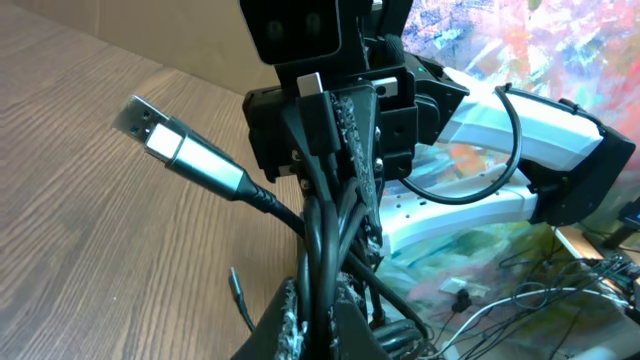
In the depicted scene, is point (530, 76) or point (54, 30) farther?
point (530, 76)

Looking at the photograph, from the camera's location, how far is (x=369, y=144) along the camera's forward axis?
6.00 inches

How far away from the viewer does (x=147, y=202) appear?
0.484 meters

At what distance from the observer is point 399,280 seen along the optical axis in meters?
1.488

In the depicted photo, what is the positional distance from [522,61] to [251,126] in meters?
0.938

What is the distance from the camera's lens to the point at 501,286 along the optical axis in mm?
1548

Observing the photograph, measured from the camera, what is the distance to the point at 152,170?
536mm

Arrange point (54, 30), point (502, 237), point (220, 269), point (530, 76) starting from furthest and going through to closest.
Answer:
point (502, 237) > point (530, 76) > point (54, 30) > point (220, 269)

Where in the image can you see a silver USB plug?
[149, 126]

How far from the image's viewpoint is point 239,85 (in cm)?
85.5

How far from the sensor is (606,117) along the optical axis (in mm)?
983

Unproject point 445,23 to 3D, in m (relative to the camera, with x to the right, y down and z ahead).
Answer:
(0.307, -0.388, 0.797)

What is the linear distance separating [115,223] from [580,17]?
1.097 m

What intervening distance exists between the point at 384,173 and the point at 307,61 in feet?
0.269

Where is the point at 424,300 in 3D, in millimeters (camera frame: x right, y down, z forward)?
(509, 591, 1593)

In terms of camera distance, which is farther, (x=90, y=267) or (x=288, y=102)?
(x=90, y=267)

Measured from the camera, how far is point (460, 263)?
1434 mm

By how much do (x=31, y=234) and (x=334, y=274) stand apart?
454 millimetres
